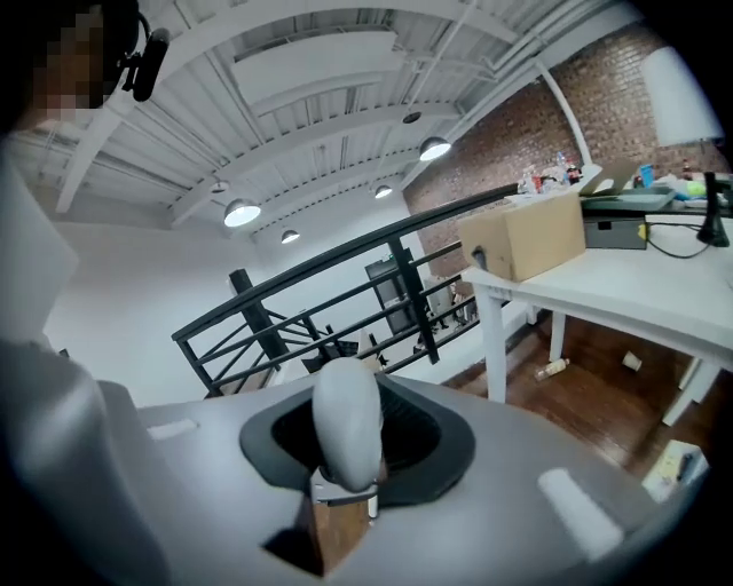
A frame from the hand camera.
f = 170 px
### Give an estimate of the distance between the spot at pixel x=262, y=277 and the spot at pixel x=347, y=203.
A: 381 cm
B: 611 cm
A

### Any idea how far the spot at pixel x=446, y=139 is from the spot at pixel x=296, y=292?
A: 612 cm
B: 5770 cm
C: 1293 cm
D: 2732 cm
A

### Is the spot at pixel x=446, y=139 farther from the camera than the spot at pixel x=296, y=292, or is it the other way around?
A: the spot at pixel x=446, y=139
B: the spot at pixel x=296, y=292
B

